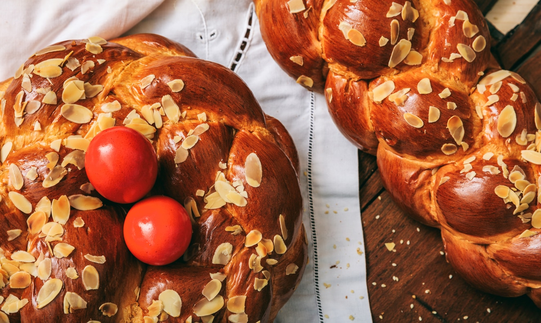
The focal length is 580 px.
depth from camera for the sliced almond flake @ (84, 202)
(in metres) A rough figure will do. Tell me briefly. Approximately 0.36 m.
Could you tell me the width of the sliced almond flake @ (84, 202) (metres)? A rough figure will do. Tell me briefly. 0.01 m
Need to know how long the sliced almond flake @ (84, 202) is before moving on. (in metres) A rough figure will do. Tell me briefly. It's about 0.02 m long.
